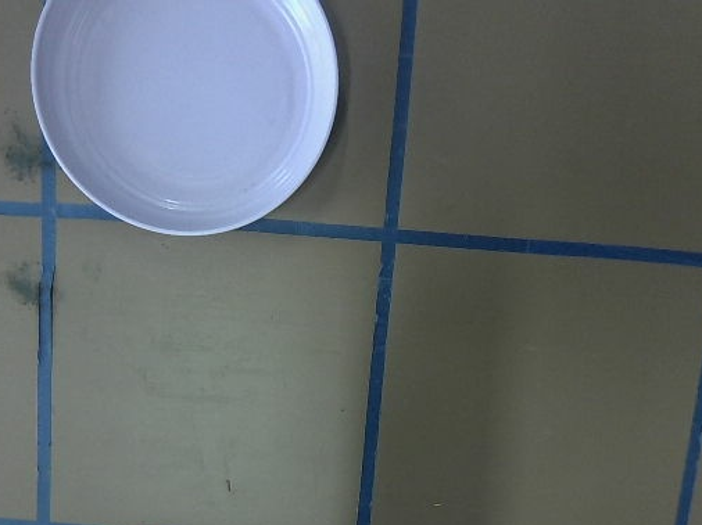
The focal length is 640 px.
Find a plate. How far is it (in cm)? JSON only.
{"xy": [185, 111], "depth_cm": 43.8}
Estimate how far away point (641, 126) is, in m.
0.442
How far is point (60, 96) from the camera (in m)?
0.423
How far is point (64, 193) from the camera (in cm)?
44.8
